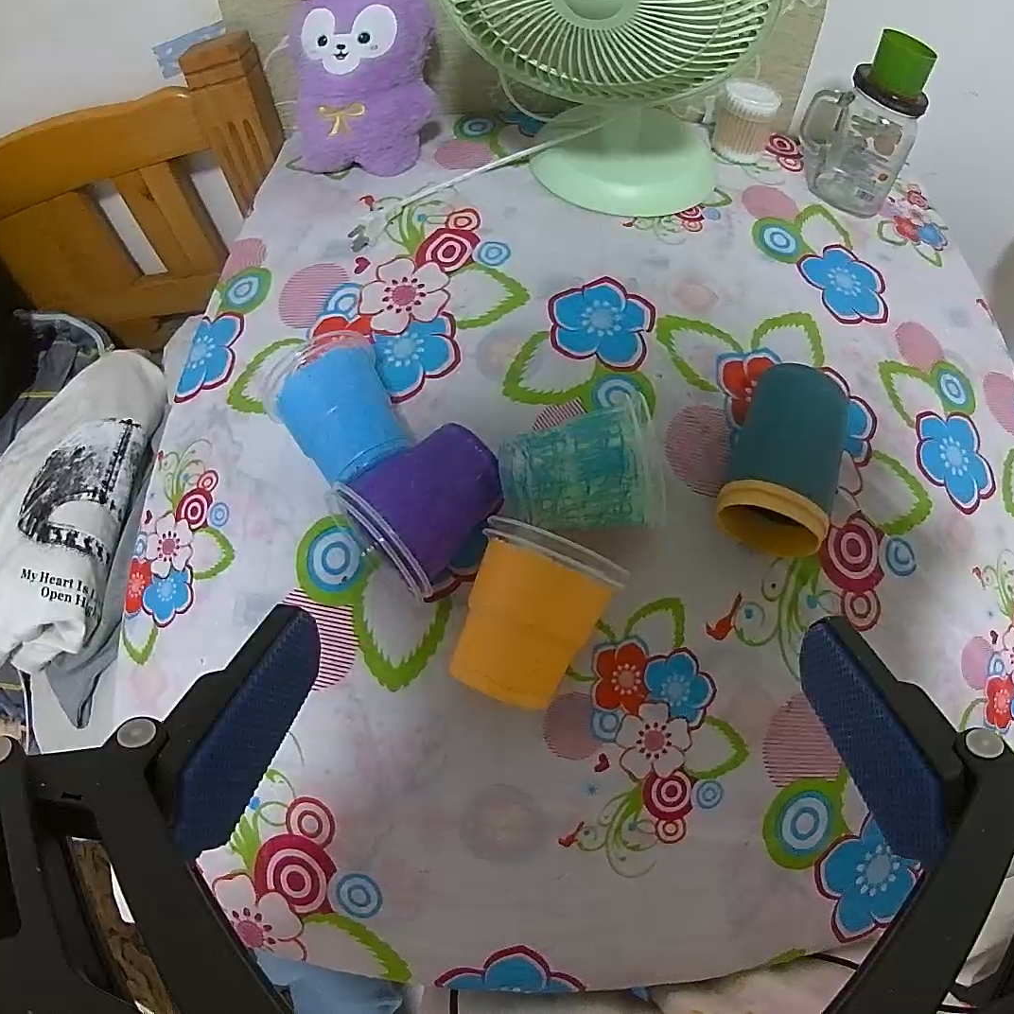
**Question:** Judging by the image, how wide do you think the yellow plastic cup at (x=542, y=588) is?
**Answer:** 5.9 centimeters

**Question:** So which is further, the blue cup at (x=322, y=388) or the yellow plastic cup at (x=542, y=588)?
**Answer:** The blue cup

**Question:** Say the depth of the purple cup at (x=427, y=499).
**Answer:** 28.2 centimeters

